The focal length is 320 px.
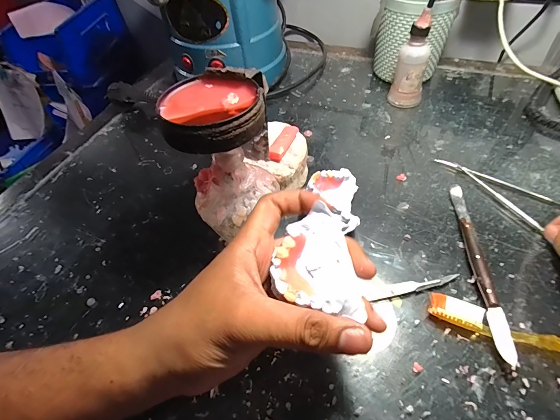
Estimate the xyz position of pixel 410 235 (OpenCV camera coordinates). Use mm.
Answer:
(124, 24, 299)

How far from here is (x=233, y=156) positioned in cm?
24.5

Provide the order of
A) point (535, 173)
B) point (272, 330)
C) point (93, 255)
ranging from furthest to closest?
1. point (535, 173)
2. point (93, 255)
3. point (272, 330)

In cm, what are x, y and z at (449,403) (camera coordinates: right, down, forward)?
(11.5, 13.1, 21.4)

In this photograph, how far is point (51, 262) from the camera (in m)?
0.31

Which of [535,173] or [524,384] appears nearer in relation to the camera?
[524,384]

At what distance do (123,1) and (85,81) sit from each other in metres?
0.19

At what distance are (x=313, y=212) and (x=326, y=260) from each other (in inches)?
1.27

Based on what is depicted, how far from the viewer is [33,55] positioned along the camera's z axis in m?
0.59

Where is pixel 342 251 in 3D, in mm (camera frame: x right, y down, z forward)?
(39, 26, 195)

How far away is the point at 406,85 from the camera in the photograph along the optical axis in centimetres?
40.6

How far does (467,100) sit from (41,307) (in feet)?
1.78

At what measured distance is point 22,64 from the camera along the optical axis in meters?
0.56

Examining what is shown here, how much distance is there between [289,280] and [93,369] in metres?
0.12

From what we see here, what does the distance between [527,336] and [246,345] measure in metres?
0.21

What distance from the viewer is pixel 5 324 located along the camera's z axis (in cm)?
26.9

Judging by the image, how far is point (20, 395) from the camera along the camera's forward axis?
16.9 centimetres

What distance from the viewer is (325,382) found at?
226 mm

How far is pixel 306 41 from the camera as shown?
1.909 ft

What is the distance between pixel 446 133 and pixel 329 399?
33.2 centimetres

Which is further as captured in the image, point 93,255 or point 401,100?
point 401,100

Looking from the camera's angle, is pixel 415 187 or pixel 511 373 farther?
pixel 415 187

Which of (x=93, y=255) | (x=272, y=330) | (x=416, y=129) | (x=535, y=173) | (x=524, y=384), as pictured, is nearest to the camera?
(x=272, y=330)
